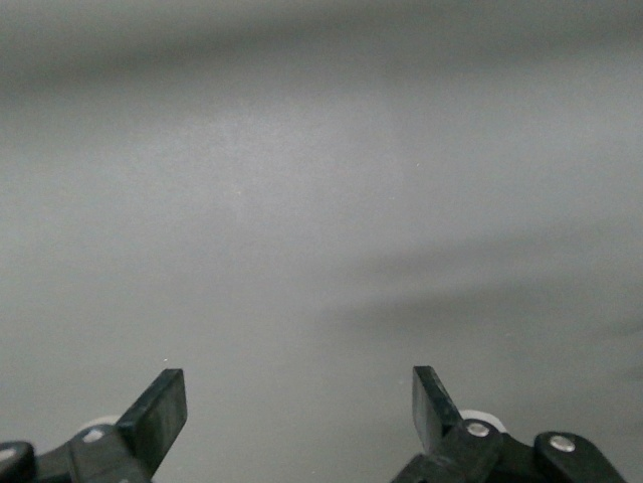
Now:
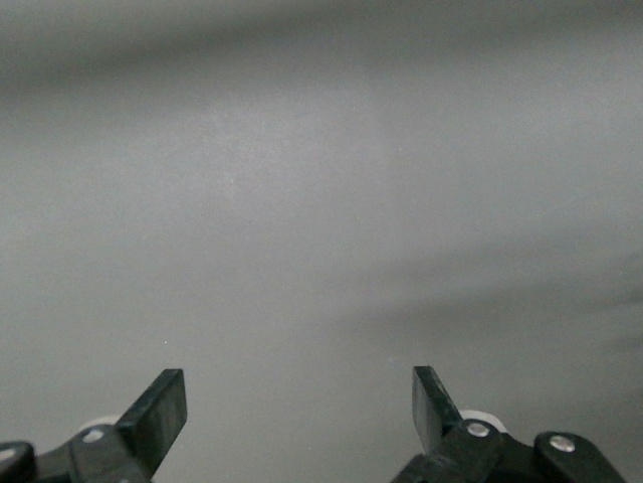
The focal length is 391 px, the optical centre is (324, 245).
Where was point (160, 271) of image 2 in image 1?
[161, 285]
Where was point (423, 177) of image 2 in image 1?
[440, 194]
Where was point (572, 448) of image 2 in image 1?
on the gripper
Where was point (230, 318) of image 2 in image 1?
[234, 336]
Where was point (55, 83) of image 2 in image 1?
[54, 84]
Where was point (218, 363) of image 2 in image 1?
[220, 383]
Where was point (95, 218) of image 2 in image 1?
[94, 229]
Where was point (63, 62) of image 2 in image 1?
[63, 63]
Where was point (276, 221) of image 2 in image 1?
[285, 237]
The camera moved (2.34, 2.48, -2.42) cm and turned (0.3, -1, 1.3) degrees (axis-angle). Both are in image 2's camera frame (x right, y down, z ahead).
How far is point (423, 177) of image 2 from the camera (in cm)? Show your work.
Same point in image 1: (440, 194)
Lens distortion: small
Without the rotation = (440, 194) rotated by (-0.3, 1, -1.3) degrees = (446, 193)
Shift in x = 446 - 423 = 23 px
Pixels from centre = 446 - 324 = 122 px
Depth = (focal length * move right - pixels from centre * move ahead) / shift = (391 * 2.34 - 122 * (-2.42)) / 23 = (914.94 - (-295.24)) / 23 = 1210.18 / 23 = 52.6 cm
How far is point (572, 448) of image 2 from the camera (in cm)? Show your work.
Same point in image 1: it moves with the camera, so can't triangulate
Depth by eye: about 9.3 cm
